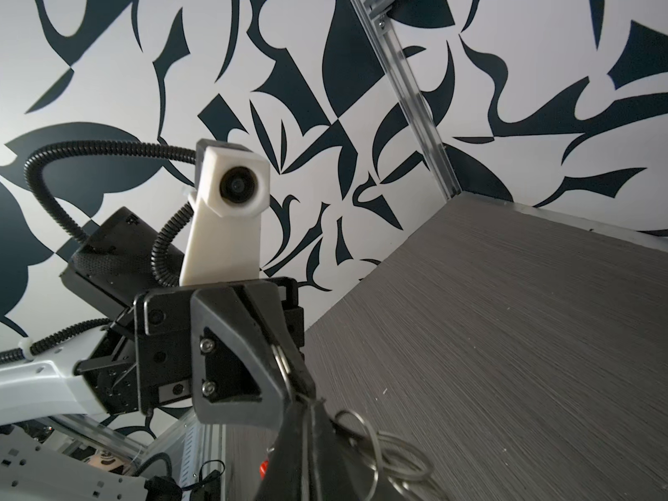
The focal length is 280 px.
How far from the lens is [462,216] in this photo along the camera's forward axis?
62.2 centimetres

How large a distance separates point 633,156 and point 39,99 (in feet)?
2.795

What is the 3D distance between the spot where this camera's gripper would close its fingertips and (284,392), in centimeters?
1.2

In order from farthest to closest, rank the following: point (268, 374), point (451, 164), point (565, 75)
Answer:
point (451, 164) > point (565, 75) > point (268, 374)

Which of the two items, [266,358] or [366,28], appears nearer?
[266,358]

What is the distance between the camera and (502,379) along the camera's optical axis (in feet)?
1.227

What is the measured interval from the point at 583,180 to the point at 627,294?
16.8 centimetres

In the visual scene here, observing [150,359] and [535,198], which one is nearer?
[150,359]

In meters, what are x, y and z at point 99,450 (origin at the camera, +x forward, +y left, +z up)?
(0.621, 0.574, -0.460)

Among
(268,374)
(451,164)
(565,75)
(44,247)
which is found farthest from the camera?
(451,164)

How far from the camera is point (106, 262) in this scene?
181 mm

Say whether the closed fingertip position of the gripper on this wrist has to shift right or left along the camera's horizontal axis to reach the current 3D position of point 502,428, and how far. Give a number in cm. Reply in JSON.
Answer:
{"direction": "right", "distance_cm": 20.2}

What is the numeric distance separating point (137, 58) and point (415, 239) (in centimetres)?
62.3

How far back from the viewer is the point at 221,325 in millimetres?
126

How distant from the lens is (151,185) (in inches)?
20.12

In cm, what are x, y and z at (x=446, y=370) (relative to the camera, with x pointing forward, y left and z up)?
(41.8, -15.9, -16.2)

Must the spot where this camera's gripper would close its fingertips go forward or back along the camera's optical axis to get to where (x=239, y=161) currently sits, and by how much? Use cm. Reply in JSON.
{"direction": "forward", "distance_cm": 4.9}

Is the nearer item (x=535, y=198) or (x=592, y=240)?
(x=592, y=240)

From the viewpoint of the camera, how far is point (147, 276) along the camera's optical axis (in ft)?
0.639

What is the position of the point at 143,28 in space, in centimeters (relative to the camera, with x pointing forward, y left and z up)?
(43.6, 31.6, 34.4)

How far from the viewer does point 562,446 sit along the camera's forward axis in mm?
305

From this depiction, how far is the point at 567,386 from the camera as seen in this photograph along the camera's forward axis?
0.336 meters

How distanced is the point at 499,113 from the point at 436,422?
1.496 ft

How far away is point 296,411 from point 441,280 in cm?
50.0

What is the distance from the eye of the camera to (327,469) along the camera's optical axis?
62 mm

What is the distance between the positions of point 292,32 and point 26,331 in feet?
2.524

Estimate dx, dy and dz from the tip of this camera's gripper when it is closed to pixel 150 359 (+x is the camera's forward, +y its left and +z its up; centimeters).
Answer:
(4.7, 8.8, -0.3)
